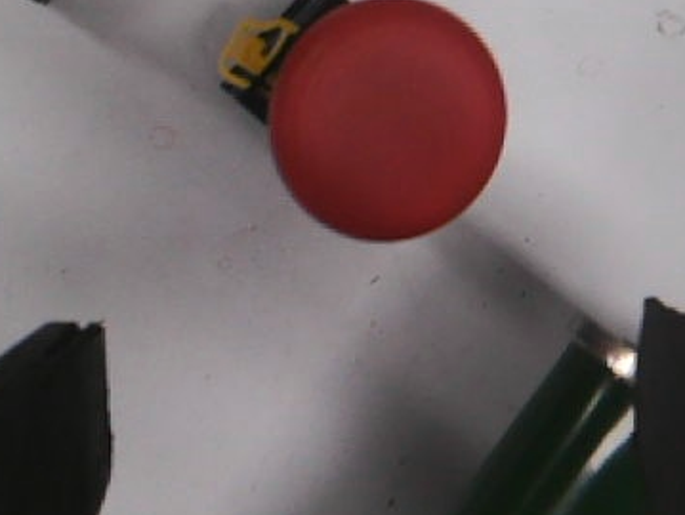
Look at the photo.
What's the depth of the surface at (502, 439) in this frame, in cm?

Depth: 18.5 cm.

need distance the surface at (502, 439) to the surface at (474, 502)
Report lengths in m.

Best guess: 0.013 m.

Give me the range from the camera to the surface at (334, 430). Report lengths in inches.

The surface at (334, 430) sits about 9.3 in away.

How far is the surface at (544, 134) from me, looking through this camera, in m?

The surface at (544, 134) sits about 0.229 m away.

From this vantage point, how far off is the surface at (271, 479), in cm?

23.6 cm from the camera.

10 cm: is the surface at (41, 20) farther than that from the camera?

Yes.

